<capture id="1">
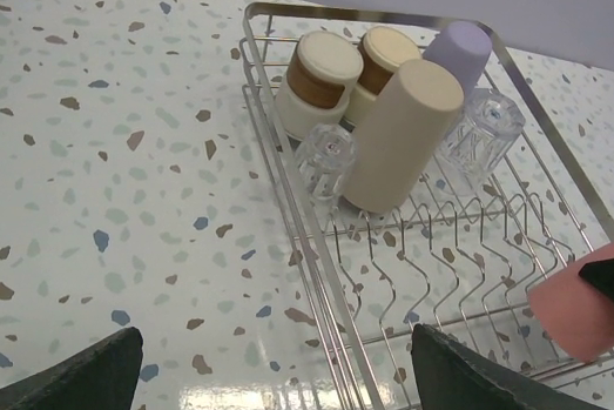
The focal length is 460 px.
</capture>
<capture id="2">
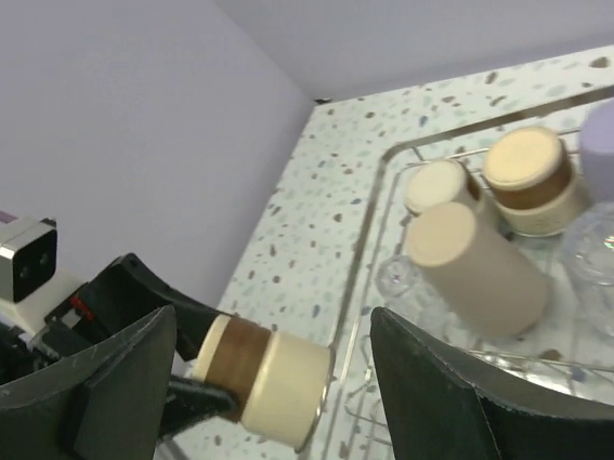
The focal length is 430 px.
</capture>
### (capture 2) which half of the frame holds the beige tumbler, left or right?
right

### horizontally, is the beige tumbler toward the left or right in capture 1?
right

